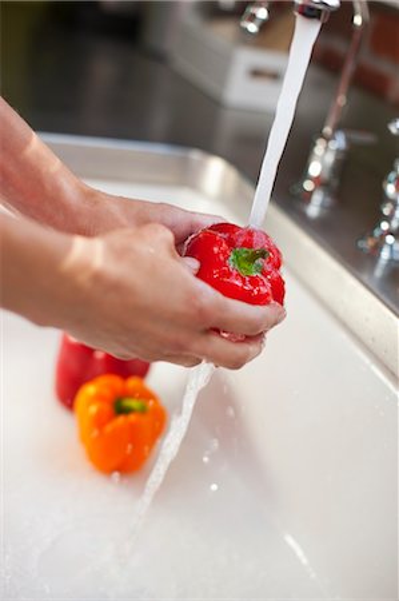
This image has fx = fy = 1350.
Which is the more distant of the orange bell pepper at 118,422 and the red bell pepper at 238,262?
It would be the orange bell pepper.

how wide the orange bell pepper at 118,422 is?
It measures about 0.08 metres.

